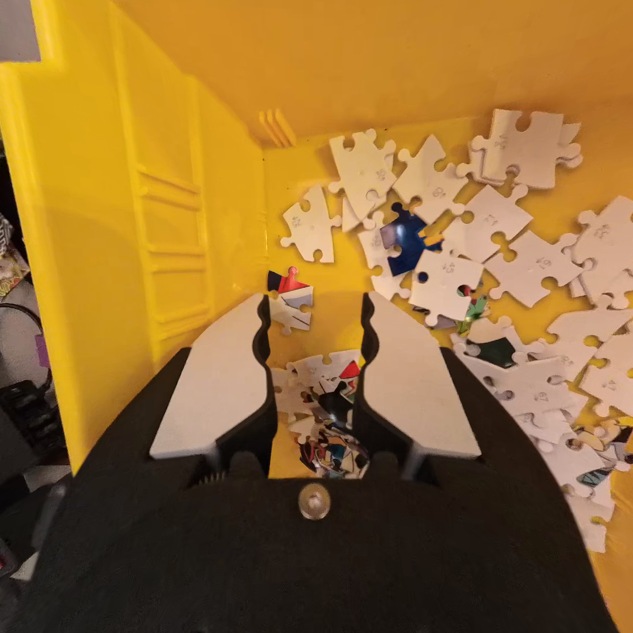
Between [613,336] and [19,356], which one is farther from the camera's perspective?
[19,356]

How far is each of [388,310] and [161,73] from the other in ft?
0.364

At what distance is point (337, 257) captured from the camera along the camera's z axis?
0.470 ft

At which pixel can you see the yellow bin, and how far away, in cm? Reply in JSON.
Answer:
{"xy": [171, 205], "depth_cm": 8.9}

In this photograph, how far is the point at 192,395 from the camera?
74 millimetres

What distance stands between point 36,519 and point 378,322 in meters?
0.363

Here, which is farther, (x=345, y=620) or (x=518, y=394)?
(x=518, y=394)

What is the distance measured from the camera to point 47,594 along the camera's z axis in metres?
0.042

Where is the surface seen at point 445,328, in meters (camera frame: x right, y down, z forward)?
(0.066, 0.006, 0.135)

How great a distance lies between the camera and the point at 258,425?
7.0cm

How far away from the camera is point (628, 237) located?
110 mm

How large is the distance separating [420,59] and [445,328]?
107 millimetres

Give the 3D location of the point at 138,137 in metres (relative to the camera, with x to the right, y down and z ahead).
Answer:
(-0.052, -0.052, 0.077)

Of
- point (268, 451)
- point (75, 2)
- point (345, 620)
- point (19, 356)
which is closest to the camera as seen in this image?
point (345, 620)

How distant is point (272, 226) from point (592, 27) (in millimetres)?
131

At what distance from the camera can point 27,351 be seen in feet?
0.793

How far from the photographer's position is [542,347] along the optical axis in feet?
0.408

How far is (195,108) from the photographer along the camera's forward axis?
0.312 ft
